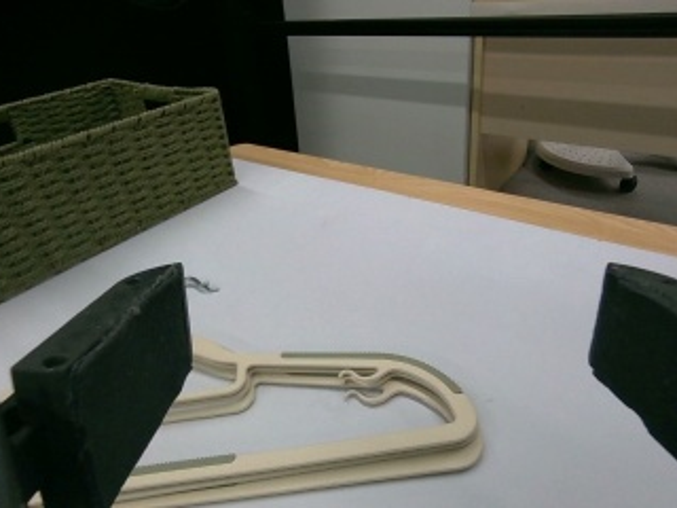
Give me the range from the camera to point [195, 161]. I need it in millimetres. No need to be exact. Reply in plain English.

The distance from the camera to point [195, 161] comes out to 538 millimetres.

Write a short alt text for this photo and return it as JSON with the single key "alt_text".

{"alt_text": "Beige clothes hangers on a white tabletop between dark gripper fingers, with a green woven basket behind"}

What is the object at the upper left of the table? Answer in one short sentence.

It is a green woven basket.

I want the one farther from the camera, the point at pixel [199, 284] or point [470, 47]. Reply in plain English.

Between the point at pixel [199, 284] and point [470, 47], the object deeper in the scene is point [470, 47].

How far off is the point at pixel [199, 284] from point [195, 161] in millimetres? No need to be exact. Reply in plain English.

Taking depth into account, point [195, 161] and the point at pixel [199, 284] are 188 millimetres apart.

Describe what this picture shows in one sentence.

A gripper's two dark fingers frame a white table with a wooden edge, where beige clothes hangers lie in front of a green woven basket.

